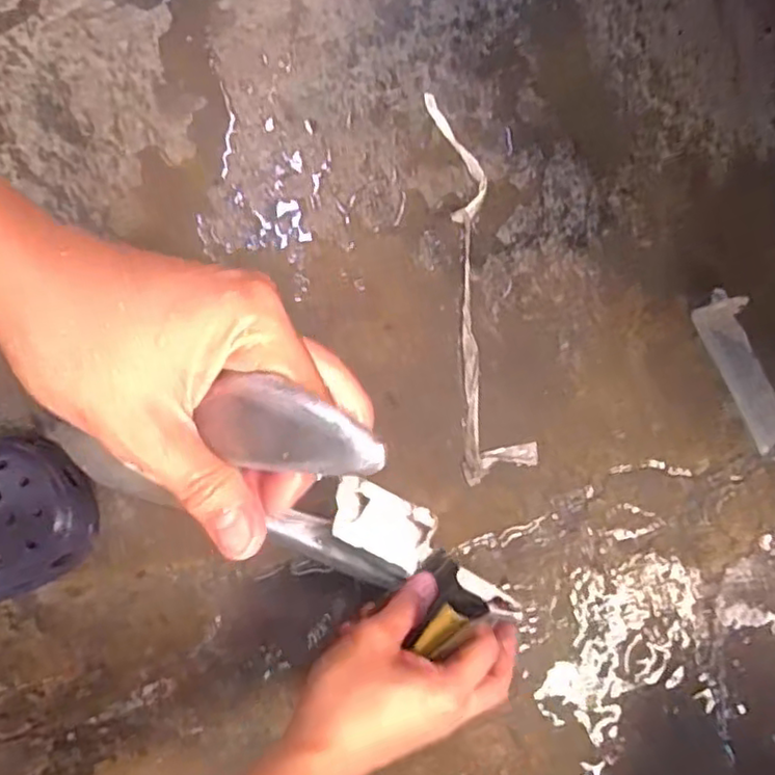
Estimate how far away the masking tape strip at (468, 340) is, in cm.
58.7
